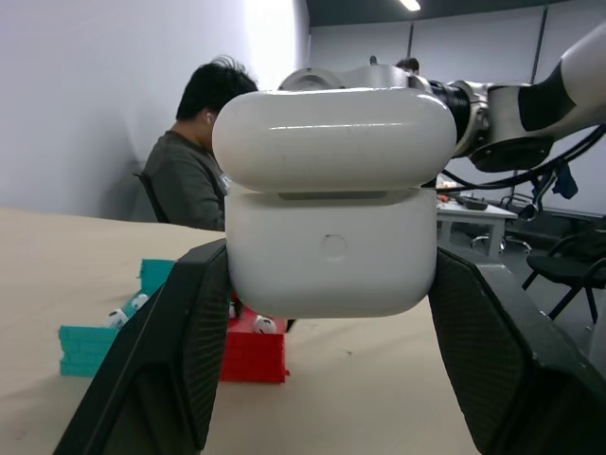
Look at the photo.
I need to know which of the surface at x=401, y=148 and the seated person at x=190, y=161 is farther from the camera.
the seated person at x=190, y=161
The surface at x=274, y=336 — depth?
around 25.2 centimeters
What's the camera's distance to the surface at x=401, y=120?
around 7.7 centimeters
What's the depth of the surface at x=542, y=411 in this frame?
around 6.1 centimeters
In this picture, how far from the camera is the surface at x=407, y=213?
around 8.6 centimeters
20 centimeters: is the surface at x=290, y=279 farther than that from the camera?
nope
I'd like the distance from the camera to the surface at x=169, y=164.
around 92.8 centimeters
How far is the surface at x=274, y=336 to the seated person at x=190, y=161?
around 77.5 centimeters
